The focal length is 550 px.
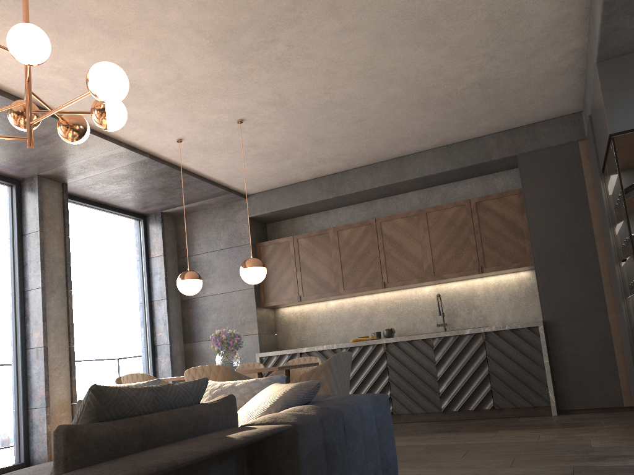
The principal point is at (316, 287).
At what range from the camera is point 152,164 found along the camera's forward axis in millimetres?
5762

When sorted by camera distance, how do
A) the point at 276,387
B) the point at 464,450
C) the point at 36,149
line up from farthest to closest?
the point at 36,149 > the point at 464,450 > the point at 276,387

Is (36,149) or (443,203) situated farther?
(443,203)

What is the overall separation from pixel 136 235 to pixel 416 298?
3.82m

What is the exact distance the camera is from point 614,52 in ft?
12.9

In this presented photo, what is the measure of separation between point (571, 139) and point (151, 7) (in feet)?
14.2

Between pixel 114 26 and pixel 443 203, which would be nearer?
pixel 114 26

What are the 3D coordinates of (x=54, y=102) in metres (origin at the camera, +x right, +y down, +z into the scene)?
(-2.12, -1.49, 4.41)

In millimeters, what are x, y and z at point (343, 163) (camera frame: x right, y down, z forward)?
(311, -1468, 6469)

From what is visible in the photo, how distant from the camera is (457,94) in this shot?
501cm

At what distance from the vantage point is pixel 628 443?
3775 mm

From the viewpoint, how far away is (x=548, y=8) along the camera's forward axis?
3.84m

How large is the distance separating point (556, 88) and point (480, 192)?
162 cm

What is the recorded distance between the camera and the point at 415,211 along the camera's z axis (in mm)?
6447

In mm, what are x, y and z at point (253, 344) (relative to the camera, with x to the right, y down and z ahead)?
(-820, 740, 7062)

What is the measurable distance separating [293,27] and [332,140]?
205cm

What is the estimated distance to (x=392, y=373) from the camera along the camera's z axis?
20.3 ft

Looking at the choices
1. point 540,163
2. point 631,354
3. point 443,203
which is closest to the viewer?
point 631,354

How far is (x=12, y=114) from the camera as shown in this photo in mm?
3357

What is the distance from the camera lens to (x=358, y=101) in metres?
4.93

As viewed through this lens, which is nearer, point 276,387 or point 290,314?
point 276,387

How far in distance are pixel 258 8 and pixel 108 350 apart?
4579mm

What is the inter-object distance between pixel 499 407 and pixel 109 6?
16.1 feet
